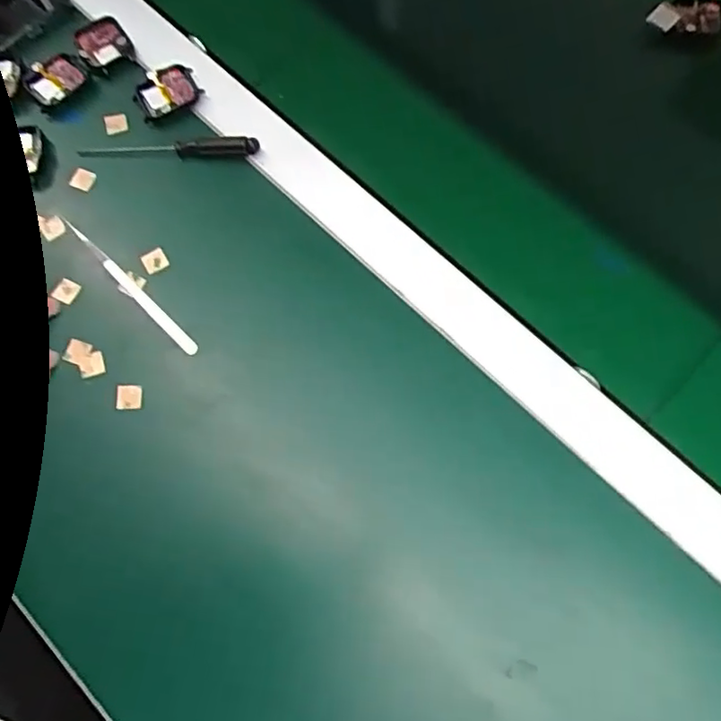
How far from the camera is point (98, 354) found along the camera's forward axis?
42.4cm

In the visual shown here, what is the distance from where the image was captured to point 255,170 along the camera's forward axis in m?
0.462

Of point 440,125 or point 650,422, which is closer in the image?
point 650,422

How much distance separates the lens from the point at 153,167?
1.536 feet

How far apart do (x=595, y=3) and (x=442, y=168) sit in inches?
8.83

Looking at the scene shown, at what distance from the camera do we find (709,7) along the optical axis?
0.500 m

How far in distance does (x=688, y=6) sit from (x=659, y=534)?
407 mm

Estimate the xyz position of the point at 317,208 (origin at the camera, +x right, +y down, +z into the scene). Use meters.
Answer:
(-0.031, -0.109, 0.458)

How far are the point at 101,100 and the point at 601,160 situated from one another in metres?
0.619

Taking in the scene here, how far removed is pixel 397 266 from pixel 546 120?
46.3 centimetres

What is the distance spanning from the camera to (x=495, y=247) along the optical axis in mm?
544

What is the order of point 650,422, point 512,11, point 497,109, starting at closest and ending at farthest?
1. point 650,422
2. point 512,11
3. point 497,109

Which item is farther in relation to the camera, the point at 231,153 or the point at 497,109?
the point at 497,109

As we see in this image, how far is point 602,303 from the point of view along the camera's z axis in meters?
0.444

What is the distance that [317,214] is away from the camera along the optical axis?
1.504 ft

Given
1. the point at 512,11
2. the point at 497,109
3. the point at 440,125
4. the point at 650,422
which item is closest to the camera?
the point at 650,422

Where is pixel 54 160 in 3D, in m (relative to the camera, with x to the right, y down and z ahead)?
(-0.226, -0.148, 0.471)

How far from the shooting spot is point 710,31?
503mm

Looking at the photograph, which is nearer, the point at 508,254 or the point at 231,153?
the point at 231,153

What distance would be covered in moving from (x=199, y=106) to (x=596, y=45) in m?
0.410

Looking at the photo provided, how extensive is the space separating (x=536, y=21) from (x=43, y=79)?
0.452 metres

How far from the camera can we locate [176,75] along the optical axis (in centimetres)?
48.0

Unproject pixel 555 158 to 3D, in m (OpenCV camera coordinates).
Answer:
(0.259, -0.268, 0.847)
